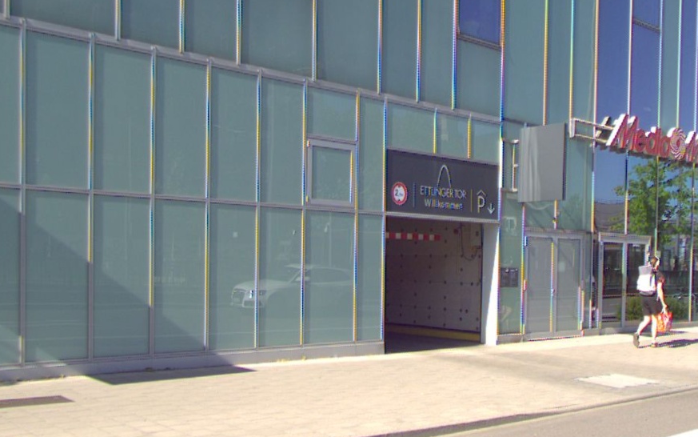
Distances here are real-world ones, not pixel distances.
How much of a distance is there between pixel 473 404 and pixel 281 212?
4.96 metres

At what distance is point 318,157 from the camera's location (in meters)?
13.7

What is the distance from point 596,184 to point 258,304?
990cm

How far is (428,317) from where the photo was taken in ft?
61.9

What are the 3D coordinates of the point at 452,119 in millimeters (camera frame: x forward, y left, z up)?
(15883, -2055, 1858)

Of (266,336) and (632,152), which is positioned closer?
(266,336)

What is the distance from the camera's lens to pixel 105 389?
9696 millimetres

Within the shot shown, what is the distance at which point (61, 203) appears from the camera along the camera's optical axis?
1083 cm

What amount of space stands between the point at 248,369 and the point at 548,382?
4.47 metres

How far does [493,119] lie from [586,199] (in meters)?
3.73

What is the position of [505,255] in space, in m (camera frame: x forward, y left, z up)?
(16.85, -3.34, -0.77)

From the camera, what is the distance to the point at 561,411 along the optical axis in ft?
32.4

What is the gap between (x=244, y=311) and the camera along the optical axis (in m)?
12.6

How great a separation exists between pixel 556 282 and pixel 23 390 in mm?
12139

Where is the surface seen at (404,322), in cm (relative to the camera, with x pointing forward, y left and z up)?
(1967, -138, -250)

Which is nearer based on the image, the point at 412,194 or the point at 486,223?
the point at 412,194

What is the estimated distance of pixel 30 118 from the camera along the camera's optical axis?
10.6 metres

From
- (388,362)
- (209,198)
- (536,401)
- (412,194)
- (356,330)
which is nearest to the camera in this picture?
(536,401)

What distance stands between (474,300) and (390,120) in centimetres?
507

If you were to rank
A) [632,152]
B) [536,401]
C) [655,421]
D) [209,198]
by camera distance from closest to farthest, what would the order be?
[655,421] → [536,401] → [209,198] → [632,152]

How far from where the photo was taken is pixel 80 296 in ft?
35.9

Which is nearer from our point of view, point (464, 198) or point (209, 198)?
point (209, 198)

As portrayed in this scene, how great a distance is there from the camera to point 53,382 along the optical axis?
10.0m
